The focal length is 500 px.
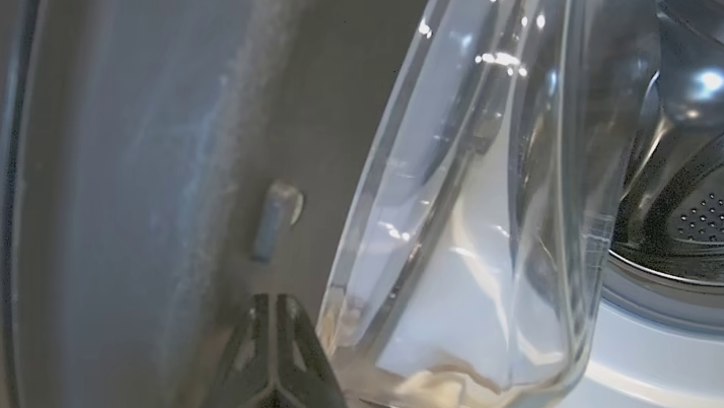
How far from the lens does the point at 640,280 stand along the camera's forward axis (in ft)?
1.742

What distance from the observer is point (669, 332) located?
51.9cm

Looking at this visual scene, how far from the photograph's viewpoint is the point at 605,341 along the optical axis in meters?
0.543

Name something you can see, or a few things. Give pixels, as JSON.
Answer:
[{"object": "washing machine door", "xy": [117, 241]}]

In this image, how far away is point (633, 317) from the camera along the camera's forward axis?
52.9cm

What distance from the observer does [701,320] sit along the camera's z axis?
0.503m

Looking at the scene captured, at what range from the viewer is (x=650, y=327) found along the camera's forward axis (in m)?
0.524

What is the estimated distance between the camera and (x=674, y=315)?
20.17 inches
